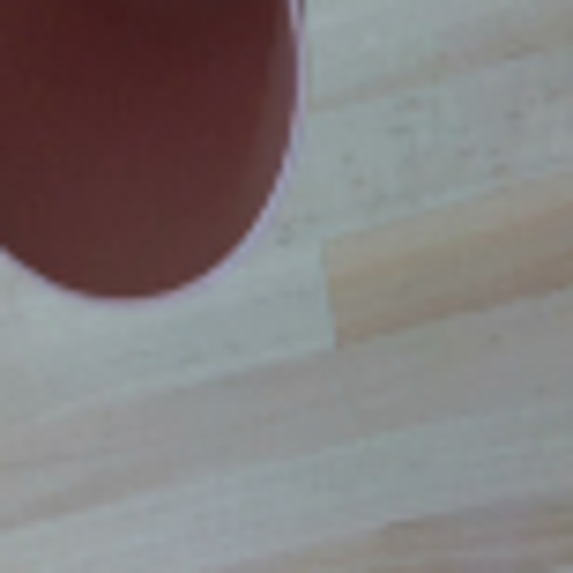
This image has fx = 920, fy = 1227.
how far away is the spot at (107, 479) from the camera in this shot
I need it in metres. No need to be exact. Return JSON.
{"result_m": 0.37}
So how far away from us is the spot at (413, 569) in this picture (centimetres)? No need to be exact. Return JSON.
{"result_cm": 39}
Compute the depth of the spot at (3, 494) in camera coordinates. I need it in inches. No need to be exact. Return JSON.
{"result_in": 15}
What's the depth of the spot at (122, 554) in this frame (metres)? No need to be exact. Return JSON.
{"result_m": 0.39}
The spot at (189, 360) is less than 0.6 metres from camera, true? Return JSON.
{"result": true}
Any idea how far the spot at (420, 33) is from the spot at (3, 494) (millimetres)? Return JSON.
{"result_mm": 213}
